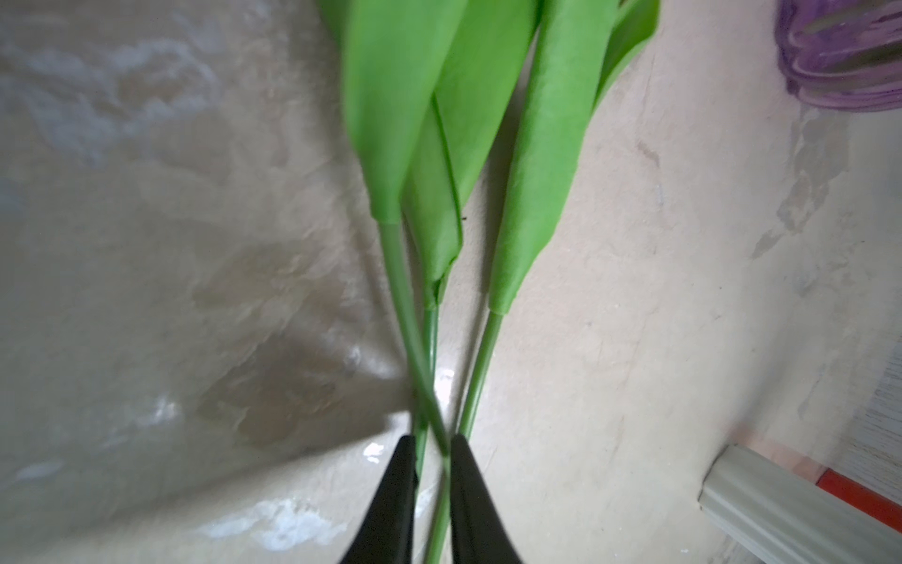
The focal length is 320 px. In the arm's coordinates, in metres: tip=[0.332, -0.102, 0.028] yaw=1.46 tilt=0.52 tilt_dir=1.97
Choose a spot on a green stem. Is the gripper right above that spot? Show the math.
Green stem: pixel (396, 273)
Going straight down, the gripper lands at: (436, 451)
Gap right in the picture ≈ -0.011 m
Gap up in the picture ≈ 0.052 m
Picture right, in the arm's axes = (cos(yaw), sin(yaw)) = (cos(1.46), sin(1.46)) = (0.111, 0.994)
Picture up, in the arm's axes = (-sin(yaw), cos(yaw)) = (-0.994, 0.111)
Move = gap right · picture right + gap up · picture up = -0.011 · (0.111, 0.994) + 0.052 · (-0.994, 0.111) = (-0.053, -0.005) m
New position = tip + move = (0.332, -0.102) + (-0.053, -0.005) = (0.279, -0.107) m
Distance to move = √((-0.053)² + (-0.005)²) = 0.053 m
Lined up (within 0.02 m)? 0.053 ≥ 0.02, so no
